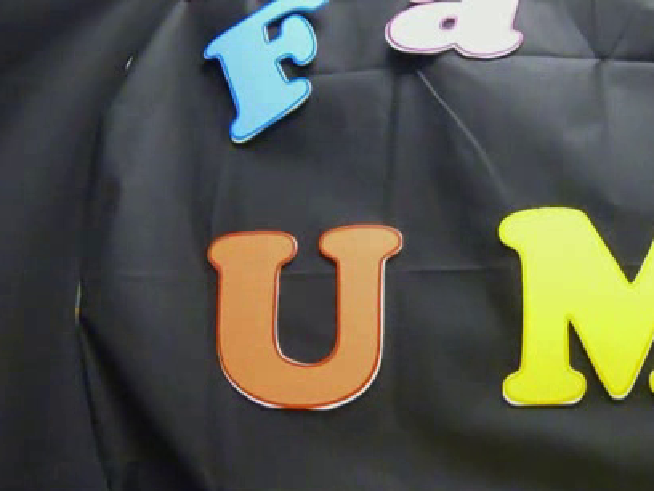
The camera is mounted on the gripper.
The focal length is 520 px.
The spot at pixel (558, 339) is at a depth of 0.58 metres.
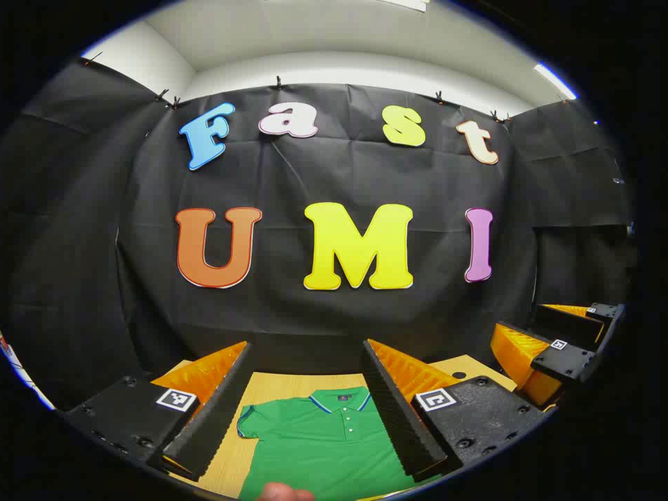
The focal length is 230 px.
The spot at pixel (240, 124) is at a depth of 0.69 metres.
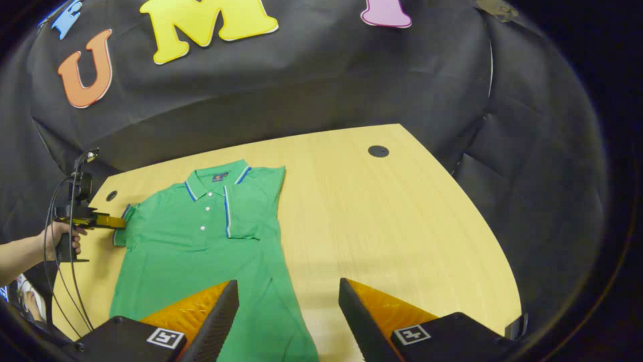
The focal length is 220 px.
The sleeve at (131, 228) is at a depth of 0.36 metres.
